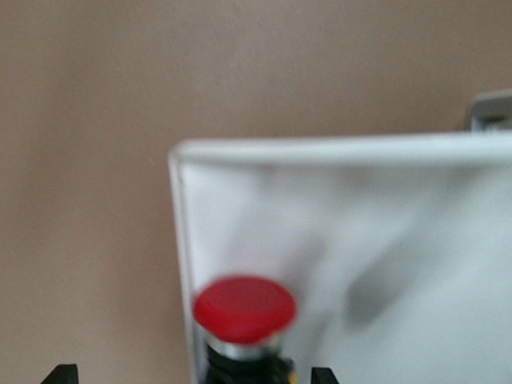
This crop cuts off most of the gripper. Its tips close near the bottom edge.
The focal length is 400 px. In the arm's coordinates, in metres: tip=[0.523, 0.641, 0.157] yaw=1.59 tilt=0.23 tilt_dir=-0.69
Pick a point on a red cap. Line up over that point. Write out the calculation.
Red cap: pixel (245, 309)
Going straight down, the gripper lands at: (207, 349)
Error right in the picture ≈ 0.017 m
Error up in the picture ≈ 0.018 m
Picture right, in the arm's axes = (cos(yaw), sin(yaw)) = (cos(1.59), sin(1.59)) = (-0.019, 1.000)
Picture up, in the arm's axes = (-sin(yaw), cos(yaw)) = (-1.000, -0.019)
Move = error right × picture right + error up × picture up = 0.017 × (-0.019, 1.000) + 0.018 × (-1.000, -0.019) = (-0.018, 0.017) m
Target = tip + move = (0.523, 0.641) + (-0.018, 0.017) = (0.505, 0.658) m
Distance to move = √((-0.018)² + 0.017²) = 0.025 m
Lined up already (within 0.02 m)? 0.025 ≥ 0.02, so no
